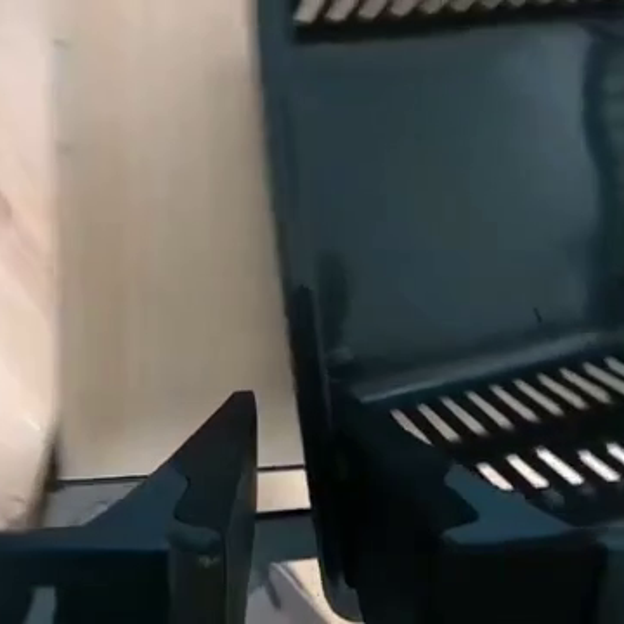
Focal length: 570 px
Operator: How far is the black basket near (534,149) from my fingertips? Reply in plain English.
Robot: I'd put it at 0.176 m.
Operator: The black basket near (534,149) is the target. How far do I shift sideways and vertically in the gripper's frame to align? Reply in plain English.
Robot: Move 0.104 m right and 0.040 m up.
